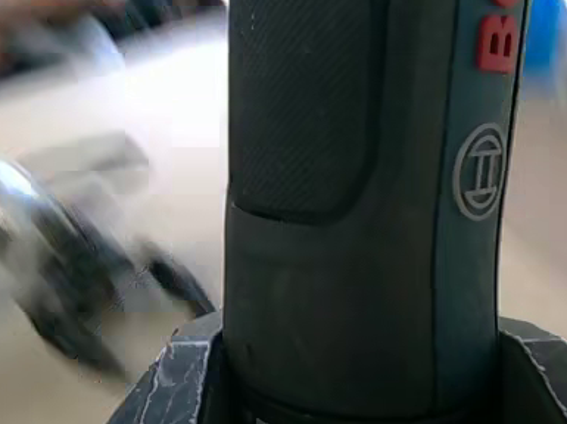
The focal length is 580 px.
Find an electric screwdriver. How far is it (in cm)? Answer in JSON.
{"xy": [377, 22], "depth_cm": 6.0}
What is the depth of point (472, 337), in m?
0.073
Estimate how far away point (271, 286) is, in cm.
7.0
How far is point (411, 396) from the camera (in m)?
0.071
